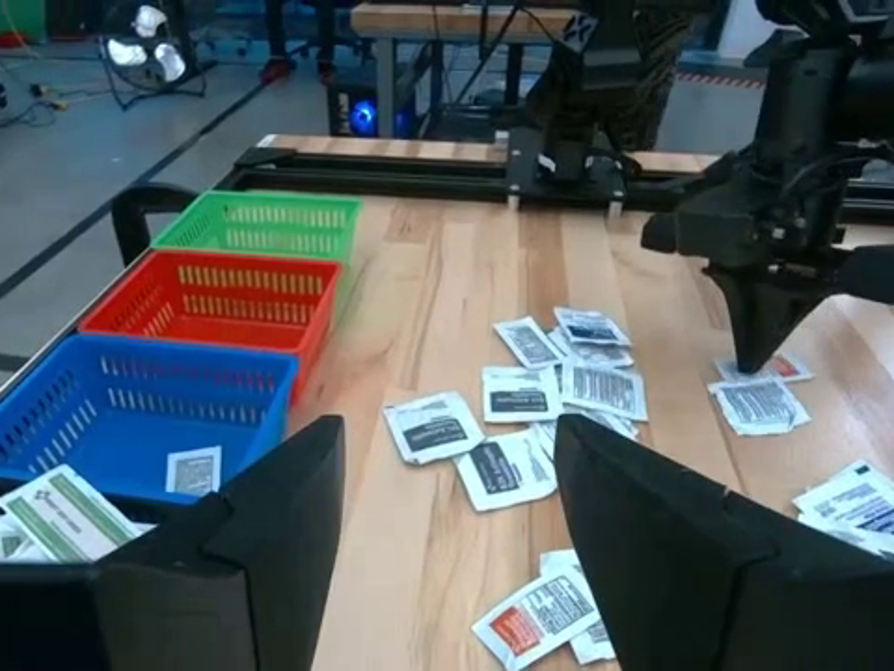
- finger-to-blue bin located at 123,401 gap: 34 cm
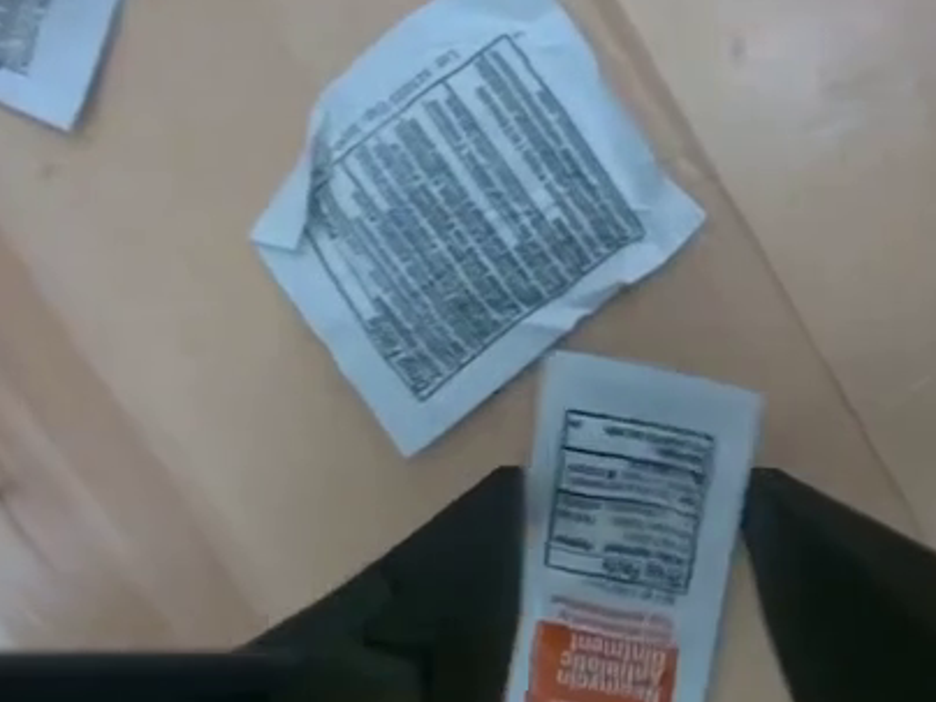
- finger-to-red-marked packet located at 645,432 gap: 3 cm
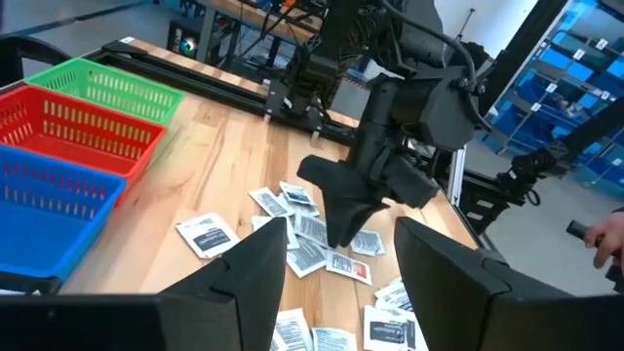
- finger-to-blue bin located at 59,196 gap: 30 cm
